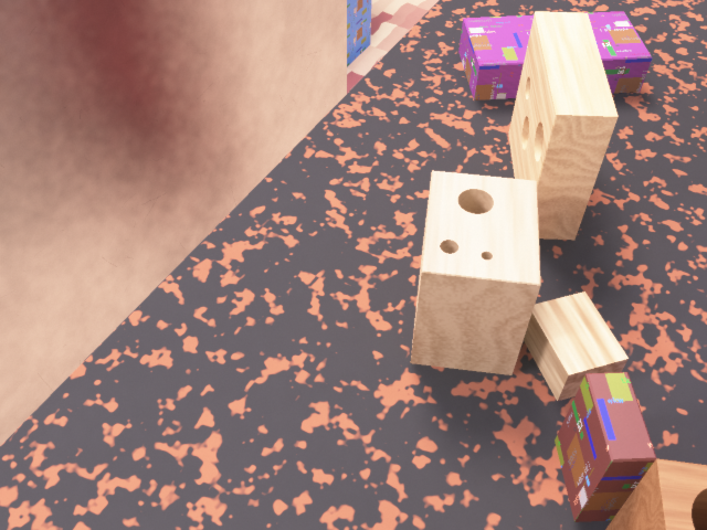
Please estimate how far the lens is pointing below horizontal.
50°
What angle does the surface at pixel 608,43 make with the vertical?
90°
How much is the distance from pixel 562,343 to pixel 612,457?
8.4 cm
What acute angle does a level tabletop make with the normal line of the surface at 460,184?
89°
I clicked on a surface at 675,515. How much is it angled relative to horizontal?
0°
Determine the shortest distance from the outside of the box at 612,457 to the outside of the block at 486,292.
3.9 cm
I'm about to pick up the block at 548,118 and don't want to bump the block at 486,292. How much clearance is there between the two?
3.0 cm
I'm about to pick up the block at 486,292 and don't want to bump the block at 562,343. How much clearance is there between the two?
0.4 cm
